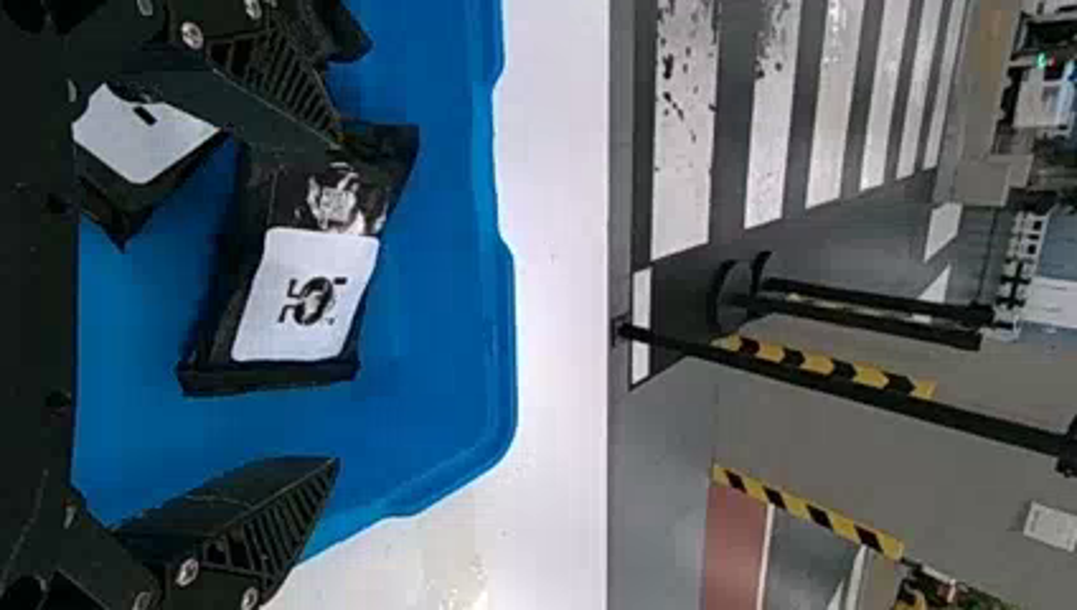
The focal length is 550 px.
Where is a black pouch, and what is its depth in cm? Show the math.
Pixel: (298, 255)
Edges: (223, 240), (366, 279)
Size in pixels = √((366 - 223)² + (279 - 240)²) = 148 px
True size ≈ 6.3 cm
Depth = focal length · true size / size in pixels = 550 · 6.3 / 148 = 23.4 cm
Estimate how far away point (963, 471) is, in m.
1.886
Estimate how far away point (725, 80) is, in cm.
205.1
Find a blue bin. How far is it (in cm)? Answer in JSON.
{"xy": [417, 425], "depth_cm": 30.7}
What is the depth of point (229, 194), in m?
0.250
